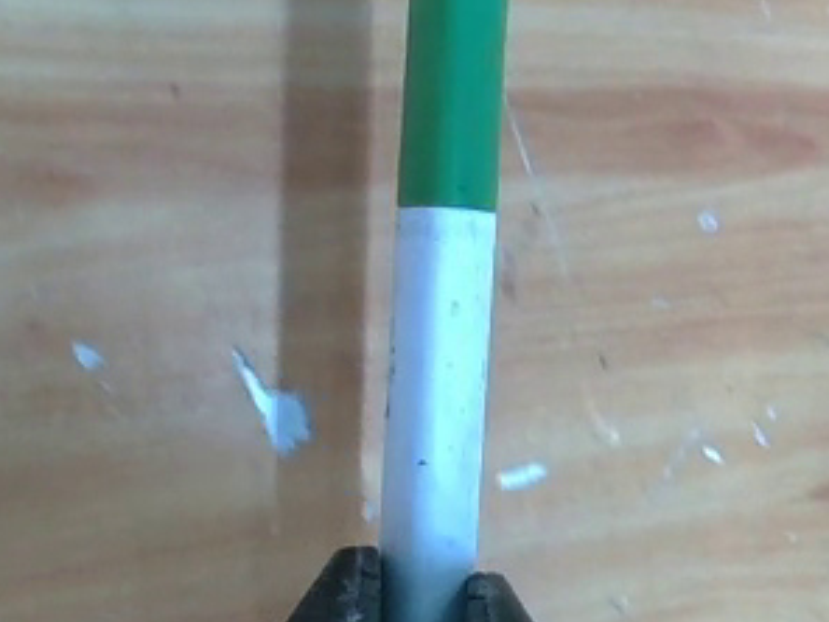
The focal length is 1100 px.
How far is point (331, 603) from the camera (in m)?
0.126
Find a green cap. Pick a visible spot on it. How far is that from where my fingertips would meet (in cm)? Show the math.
Where the fingertips would meet: pixel (423, 592), depth ≈ 14.9 cm
Green cap: pixel (446, 130), depth ≈ 13.1 cm
Forward = object depth - fingertip depth = 13.1 - 14.9 = -1.8 cm
Right of the fingertips ≈ 0.3 cm
Down from the fingertips ≈ -5.8 cm
Straight-line distance = sqrt(forward^2 + right^2 + down^2) = sqrt((-1.8)^2 + 0.3^2 + (-5.8)^2) = 6.1 cm
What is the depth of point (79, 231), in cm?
14.6
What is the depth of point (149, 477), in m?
0.155
